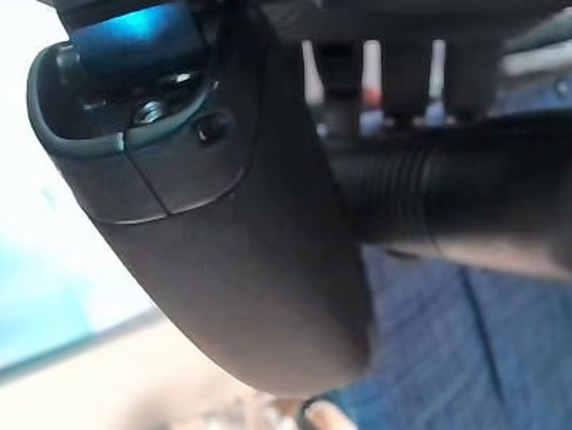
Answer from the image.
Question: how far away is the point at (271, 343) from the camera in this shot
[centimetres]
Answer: 9.1 centimetres

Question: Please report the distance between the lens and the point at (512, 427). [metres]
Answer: 0.268 metres

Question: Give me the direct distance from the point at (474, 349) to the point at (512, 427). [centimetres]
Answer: 6.4 centimetres

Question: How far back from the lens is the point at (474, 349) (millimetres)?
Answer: 255 millimetres

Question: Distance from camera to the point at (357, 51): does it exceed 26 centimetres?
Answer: no

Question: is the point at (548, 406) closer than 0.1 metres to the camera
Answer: no

